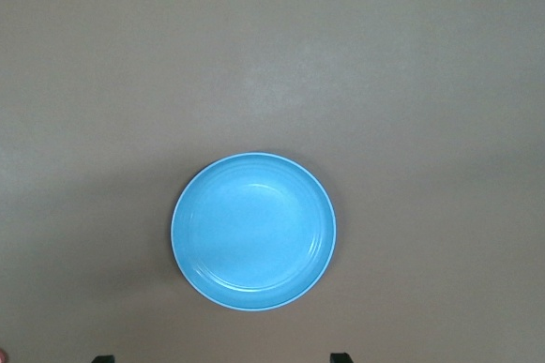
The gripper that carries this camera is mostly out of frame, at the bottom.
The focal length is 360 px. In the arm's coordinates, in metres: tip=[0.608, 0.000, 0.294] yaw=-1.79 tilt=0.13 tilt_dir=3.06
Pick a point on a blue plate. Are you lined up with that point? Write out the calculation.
Blue plate: at (252, 227)
Going straight down, the gripper lands at: (231, 217)
Gap right in the image ≈ 0.026 m
Gap up in the image ≈ -0.014 m
Image right, in the arm's axes = (cos(yaw), sin(yaw)) = (cos(-1.79), sin(-1.79)) = (-0.217, -0.976)
Image up, in the arm's axes = (-sin(yaw), cos(yaw)) = (0.976, -0.217)
Move = gap right * image right + gap up * image up = 0.026 * (-0.217, -0.976) + (-0.014) * (0.976, -0.217) = (-0.019, -0.022) m
New position = tip + move = (0.608, 0.000) + (-0.019, -0.022) = (0.589, -0.022) m
Distance to move = sqrt((-0.019)^2 + (-0.022)^2) = 0.029 m
Lined up (within 0.02 m)? 0.029 >= 0.02, so no
